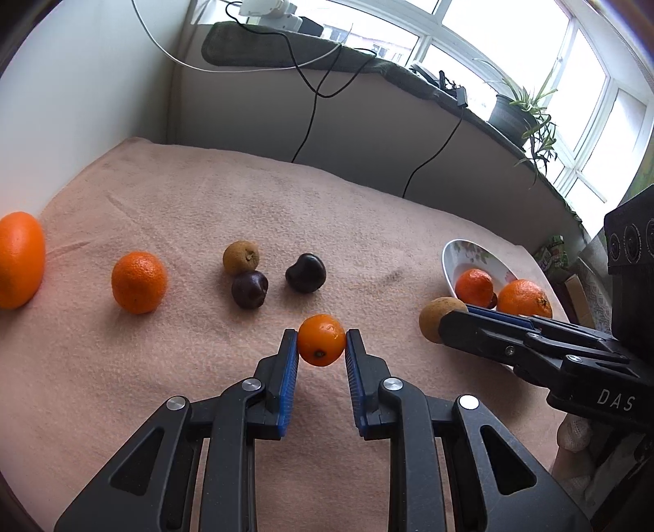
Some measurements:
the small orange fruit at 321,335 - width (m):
0.022
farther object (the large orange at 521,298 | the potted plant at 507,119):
potted plant
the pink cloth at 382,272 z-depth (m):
0.217
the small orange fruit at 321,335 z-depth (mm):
111
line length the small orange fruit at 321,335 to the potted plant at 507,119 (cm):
71.0
